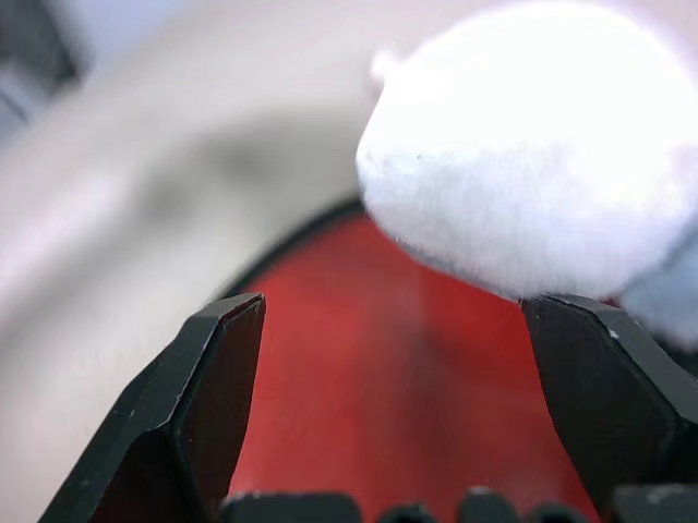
I'd like the distance from the camera to pixel (189, 440). In millimetres, please. Leave out the unit.
=> 61
how far away is pixel (608, 202) from the camera in this shot
In millimetres, please. Leave out the unit.
=> 89
What's the z-distance of pixel (525, 229) from the camera in millimetres? Leave out the unit.
=> 93
Work out how far pixel (688, 157) is from the camera's viewpoint. In millimetres, please. Leave out the unit.
=> 88
Estimate the camera's range to pixel (615, 104). In millimetres, please. Leave out the unit.
=> 92
What's the depth to pixel (455, 236) in millimetres? Leave out the unit.
=> 101
